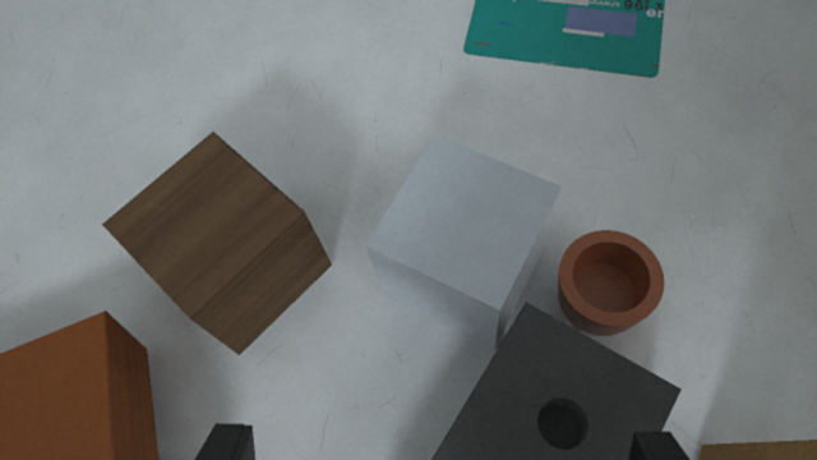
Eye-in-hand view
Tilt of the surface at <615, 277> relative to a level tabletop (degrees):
1
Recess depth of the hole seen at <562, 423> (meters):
0.01
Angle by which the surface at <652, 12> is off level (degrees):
0
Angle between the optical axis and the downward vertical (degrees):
26
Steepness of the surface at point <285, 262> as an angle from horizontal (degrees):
90
